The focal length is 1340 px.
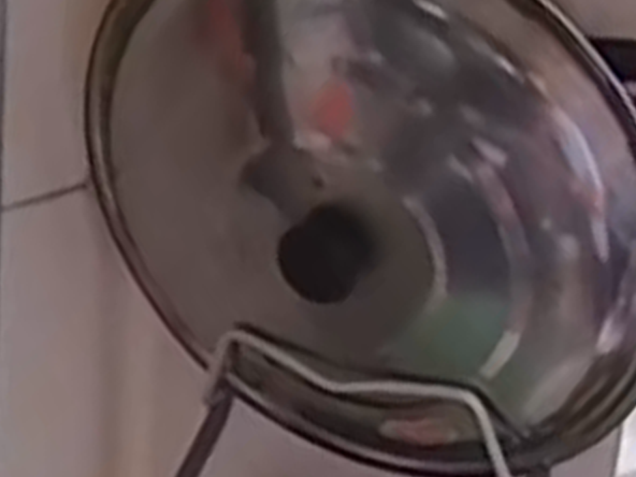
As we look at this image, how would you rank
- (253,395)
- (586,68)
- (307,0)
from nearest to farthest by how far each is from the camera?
1. (586,68)
2. (307,0)
3. (253,395)

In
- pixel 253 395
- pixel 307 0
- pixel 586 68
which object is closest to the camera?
pixel 586 68

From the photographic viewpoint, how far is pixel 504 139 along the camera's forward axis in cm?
68.8

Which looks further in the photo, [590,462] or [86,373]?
[86,373]

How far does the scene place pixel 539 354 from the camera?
75.8 cm

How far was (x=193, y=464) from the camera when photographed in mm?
834

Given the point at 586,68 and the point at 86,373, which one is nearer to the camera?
the point at 586,68

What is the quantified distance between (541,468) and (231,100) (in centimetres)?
26.8

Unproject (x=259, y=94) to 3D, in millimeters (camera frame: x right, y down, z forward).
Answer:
(-32, -79, 738)

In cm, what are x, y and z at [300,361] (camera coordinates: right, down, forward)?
(-1.0, 6.9, 75.6)

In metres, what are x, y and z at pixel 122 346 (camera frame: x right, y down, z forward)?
(-0.123, 0.068, 0.846)

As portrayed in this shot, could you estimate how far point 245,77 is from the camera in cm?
73.0

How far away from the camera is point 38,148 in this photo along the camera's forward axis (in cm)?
79.8

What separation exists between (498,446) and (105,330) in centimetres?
26.9

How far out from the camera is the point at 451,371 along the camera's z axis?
0.739m

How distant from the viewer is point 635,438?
3.110 feet

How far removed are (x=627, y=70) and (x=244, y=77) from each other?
20.5 cm

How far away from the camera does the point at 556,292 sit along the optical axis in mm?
717

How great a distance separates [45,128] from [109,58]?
8.3cm

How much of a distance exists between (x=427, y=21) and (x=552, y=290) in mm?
160

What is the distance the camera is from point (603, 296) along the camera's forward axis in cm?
69.3

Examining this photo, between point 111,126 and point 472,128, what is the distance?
201 millimetres
